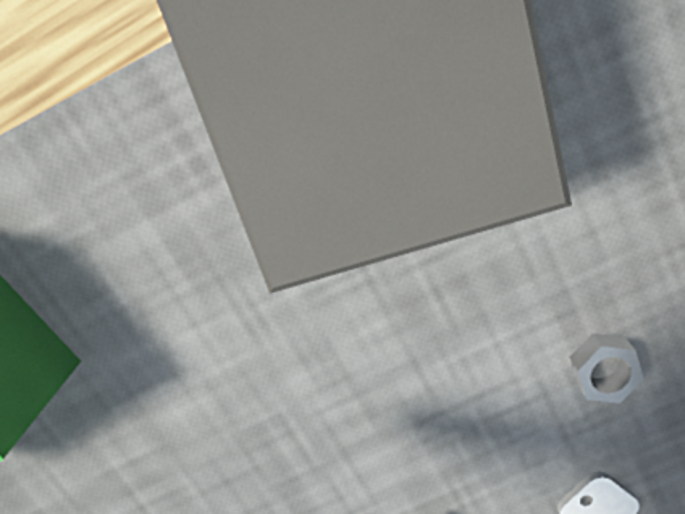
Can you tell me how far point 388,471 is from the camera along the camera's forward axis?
0.21 m

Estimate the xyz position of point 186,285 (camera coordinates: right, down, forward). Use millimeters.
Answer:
(-40, 8, 189)

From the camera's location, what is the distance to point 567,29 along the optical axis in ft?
0.55

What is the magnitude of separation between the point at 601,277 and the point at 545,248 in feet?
0.06

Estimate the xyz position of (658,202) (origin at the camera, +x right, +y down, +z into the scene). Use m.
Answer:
(0.080, -0.014, 0.178)

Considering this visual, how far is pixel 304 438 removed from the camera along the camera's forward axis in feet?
0.67

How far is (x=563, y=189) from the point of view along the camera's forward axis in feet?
0.40

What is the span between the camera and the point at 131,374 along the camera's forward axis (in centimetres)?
19.7

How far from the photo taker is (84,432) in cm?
20.3

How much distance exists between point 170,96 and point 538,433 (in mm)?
134

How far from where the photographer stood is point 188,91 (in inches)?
6.81

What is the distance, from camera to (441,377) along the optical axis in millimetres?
195
